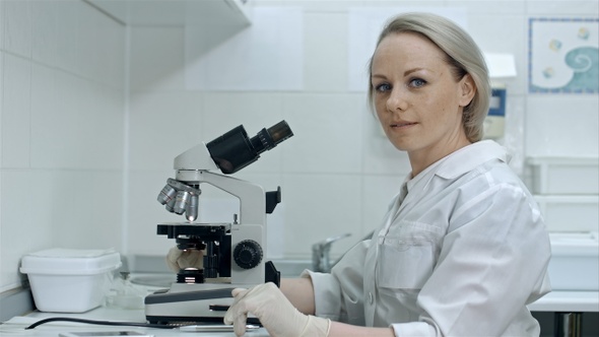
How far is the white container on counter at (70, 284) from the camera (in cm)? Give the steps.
Edge pixels: (20, 262), (121, 264)
True size ~ 23.9 cm
Size in the image = sqrt((121 - 20)**2 + (264 - 262)**2) = 101 px
Focal length ~ 720 px
Depth = focal length * true size / size in the image = 720 * 23.9 / 101 = 170.4 cm
